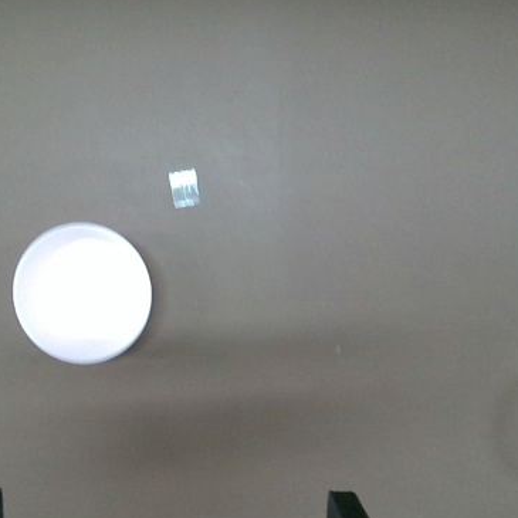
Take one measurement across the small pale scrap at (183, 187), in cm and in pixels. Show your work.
Real size ≈ 3.2 cm
Edge pixels: (181, 170), (186, 205)
Apparent size = √((186 - 181)² + (205 - 170)²) = 35 px
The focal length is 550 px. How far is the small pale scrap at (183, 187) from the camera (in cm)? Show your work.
Depth = focal length × real size / apparent size = 550 × 3.2 / 35 = 50.3 cm
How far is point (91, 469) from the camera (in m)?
0.54
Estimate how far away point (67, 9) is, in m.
0.49
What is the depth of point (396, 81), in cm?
49.6
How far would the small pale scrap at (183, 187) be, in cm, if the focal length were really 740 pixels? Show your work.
Depth = focal length × real size / apparent size = 740 × 3.2 / 35 = 67.7 cm
